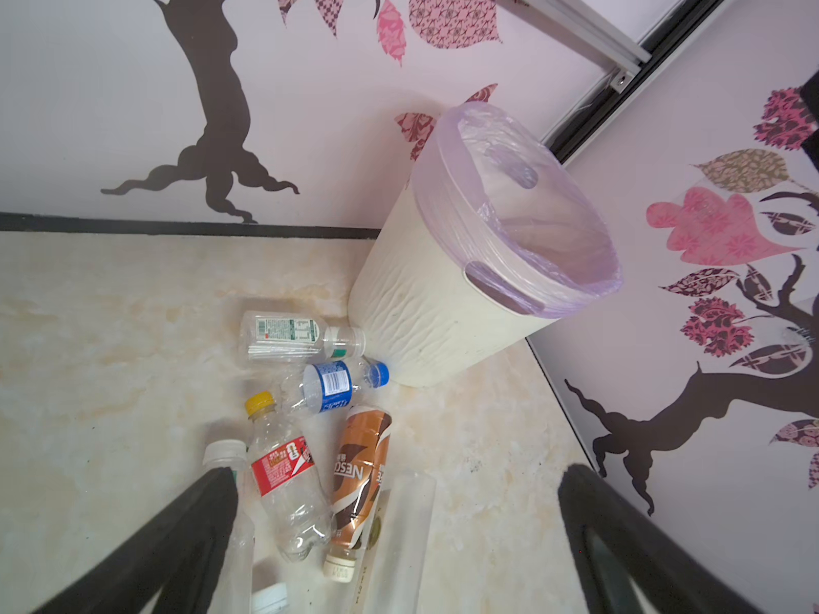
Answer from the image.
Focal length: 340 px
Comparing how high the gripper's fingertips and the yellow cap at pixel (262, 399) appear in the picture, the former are lower.
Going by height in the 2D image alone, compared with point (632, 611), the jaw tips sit higher.
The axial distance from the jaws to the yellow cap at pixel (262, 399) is 23 cm.
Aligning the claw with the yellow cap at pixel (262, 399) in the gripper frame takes 15 cm left and 19 cm down.
